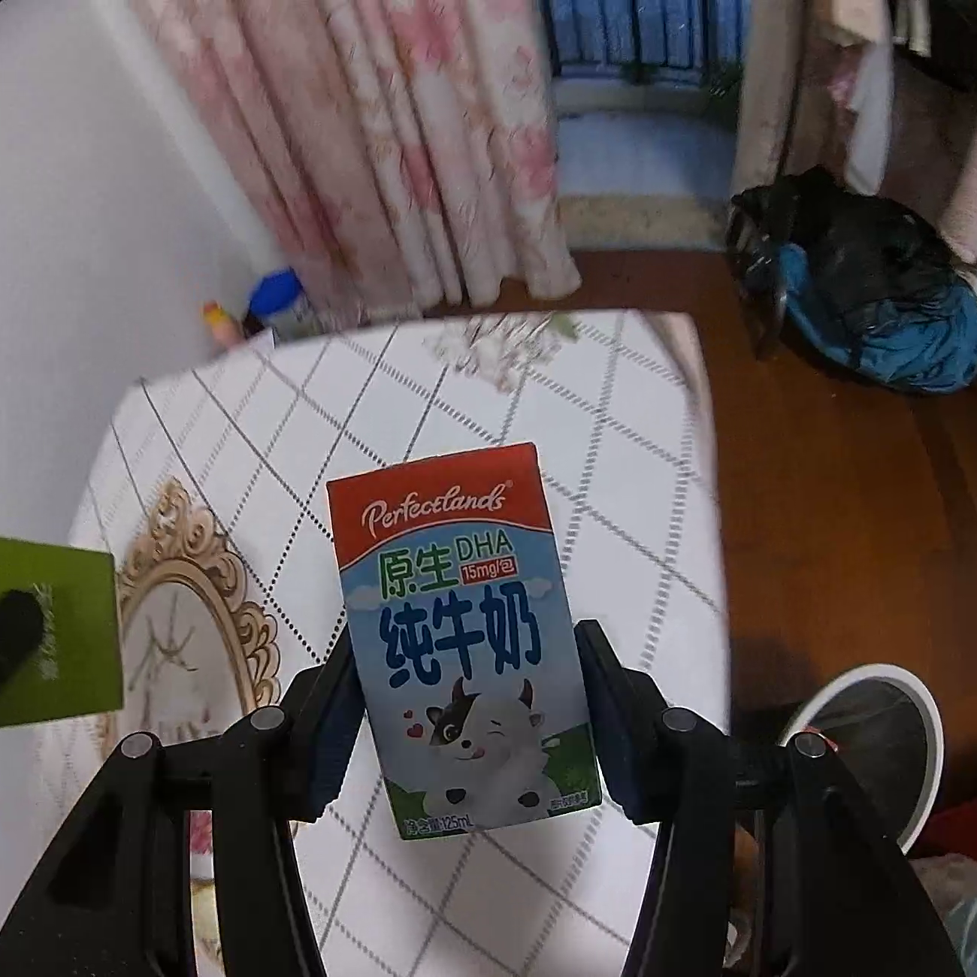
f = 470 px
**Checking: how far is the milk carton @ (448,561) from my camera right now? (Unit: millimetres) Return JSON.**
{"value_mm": 95}

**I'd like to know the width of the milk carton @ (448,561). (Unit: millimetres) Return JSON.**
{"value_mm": 46}

